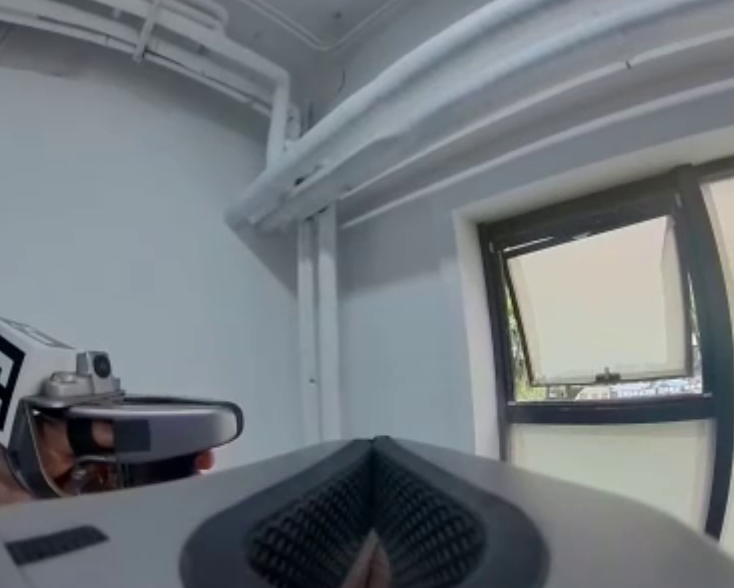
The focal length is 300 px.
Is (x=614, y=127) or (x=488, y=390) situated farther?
(x=488, y=390)

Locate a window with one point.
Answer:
(606, 310)

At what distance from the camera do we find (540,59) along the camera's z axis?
2.248ft

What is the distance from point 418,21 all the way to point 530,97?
101.4 cm

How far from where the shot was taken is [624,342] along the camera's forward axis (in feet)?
3.845

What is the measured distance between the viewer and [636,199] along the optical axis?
95.3cm

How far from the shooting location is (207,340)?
151.6cm

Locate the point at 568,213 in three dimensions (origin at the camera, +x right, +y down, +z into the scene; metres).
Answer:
(0.886, -0.353, 1.164)

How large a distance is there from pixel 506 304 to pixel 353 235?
911mm

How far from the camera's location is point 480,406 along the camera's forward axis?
1.171 metres

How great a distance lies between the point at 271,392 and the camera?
1721 millimetres

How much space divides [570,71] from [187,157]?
1.895 meters

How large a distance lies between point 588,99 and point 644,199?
46.2 cm

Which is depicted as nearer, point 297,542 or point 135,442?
point 297,542

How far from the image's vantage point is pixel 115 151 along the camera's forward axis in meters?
1.257

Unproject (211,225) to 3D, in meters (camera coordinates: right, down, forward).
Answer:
(-0.903, -0.396, 1.629)

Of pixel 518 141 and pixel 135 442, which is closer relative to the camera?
pixel 135 442

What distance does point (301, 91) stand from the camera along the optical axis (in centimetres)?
201.5
